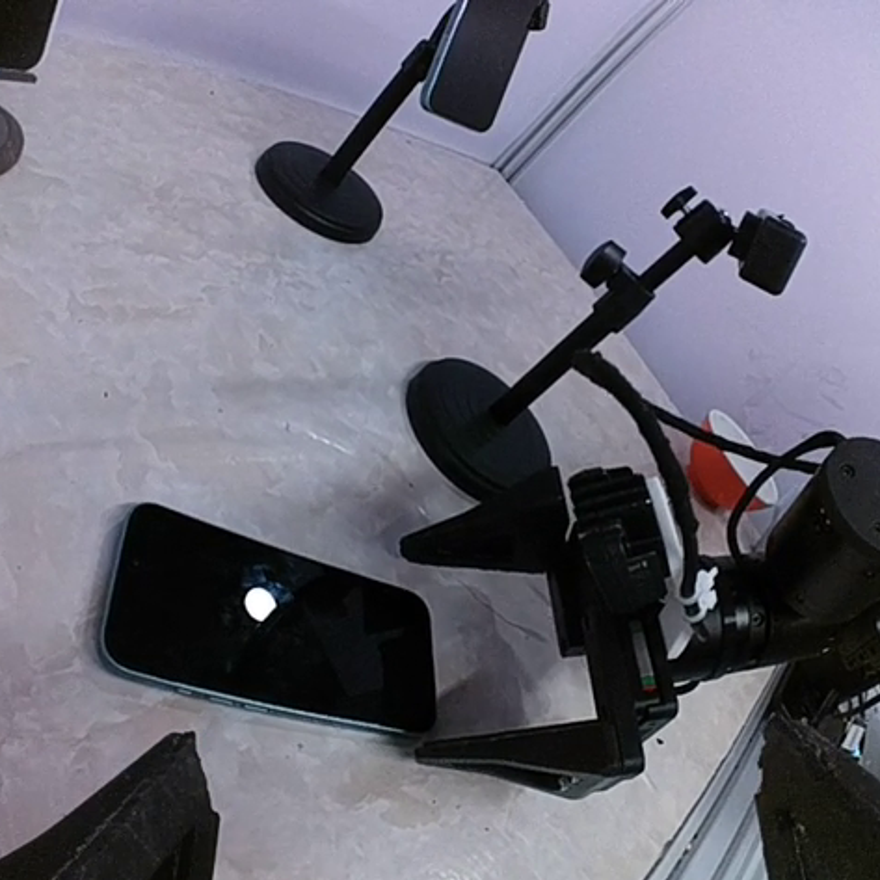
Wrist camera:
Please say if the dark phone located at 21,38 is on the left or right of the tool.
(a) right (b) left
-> (b) left
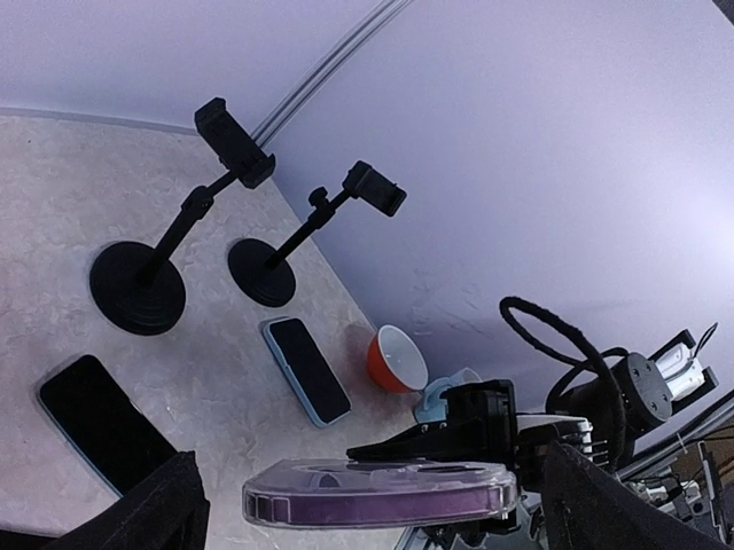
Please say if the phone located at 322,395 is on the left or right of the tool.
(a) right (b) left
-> (b) left
